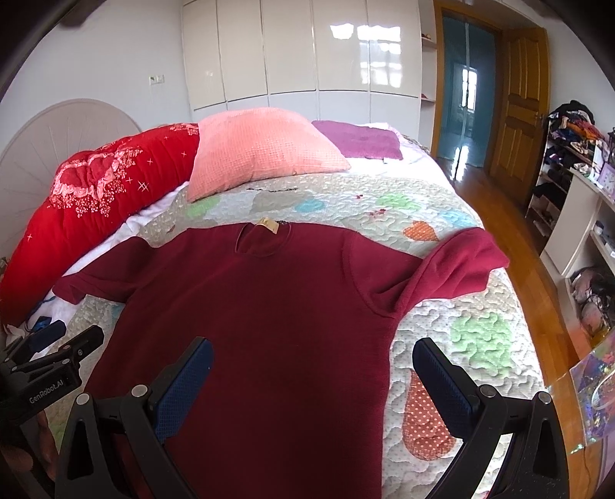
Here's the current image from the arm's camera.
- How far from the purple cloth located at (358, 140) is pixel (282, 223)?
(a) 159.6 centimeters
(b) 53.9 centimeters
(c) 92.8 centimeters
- b
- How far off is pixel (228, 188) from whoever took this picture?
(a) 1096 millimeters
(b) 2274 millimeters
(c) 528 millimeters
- c
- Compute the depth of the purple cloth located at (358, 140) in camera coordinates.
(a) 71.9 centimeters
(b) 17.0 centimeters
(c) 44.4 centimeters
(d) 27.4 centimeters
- a
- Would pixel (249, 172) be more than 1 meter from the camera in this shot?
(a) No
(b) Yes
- a
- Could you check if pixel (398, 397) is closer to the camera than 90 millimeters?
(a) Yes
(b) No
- b
